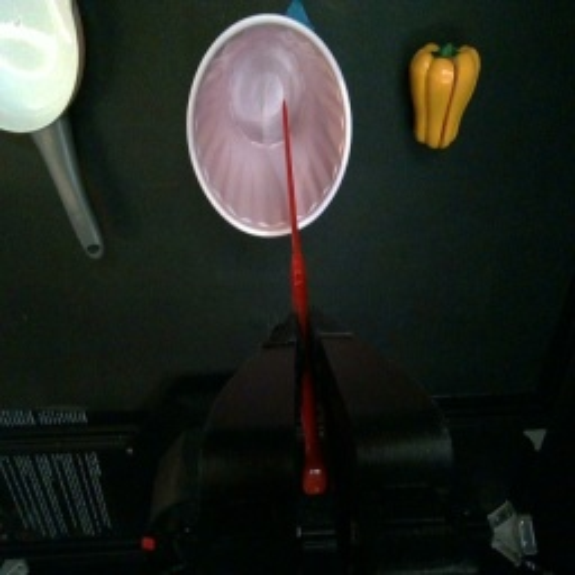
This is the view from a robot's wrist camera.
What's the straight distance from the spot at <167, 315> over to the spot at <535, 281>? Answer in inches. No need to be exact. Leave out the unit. 16
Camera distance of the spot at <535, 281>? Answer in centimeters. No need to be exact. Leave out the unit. 39
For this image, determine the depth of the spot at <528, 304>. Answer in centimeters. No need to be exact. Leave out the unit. 40
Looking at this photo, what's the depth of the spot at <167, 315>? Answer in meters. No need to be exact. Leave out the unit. 0.39
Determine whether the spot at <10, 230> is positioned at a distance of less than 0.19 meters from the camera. No
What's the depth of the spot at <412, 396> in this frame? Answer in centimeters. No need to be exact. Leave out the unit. 8
